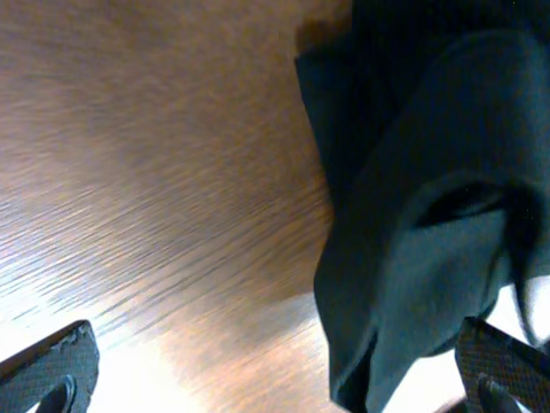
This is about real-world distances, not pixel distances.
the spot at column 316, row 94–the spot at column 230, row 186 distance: 6 centimetres
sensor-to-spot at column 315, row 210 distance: 20 centimetres
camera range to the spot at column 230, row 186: 17 centimetres
